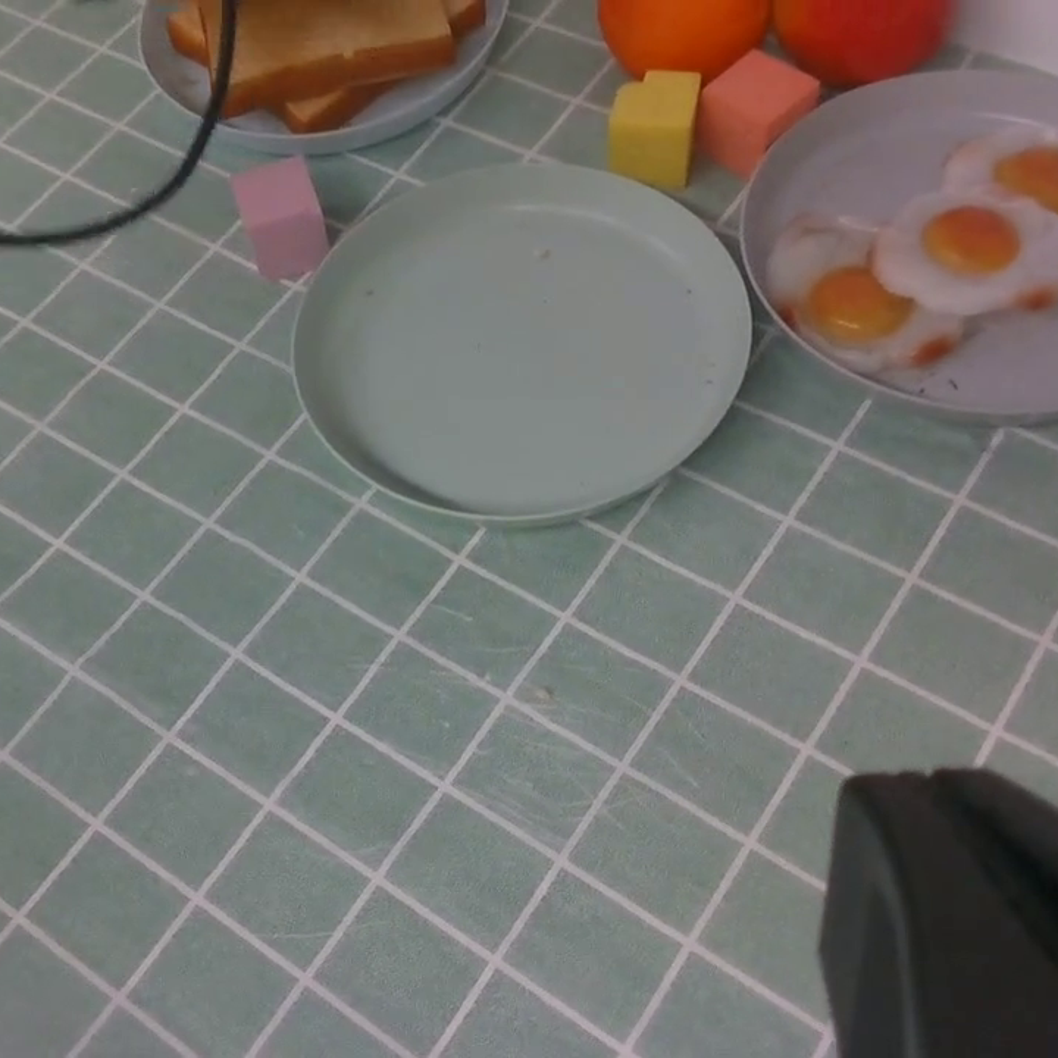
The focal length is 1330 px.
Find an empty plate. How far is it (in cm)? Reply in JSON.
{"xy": [520, 338], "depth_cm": 56.2}
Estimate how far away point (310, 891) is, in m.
0.452
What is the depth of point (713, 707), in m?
0.468
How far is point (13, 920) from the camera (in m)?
0.461
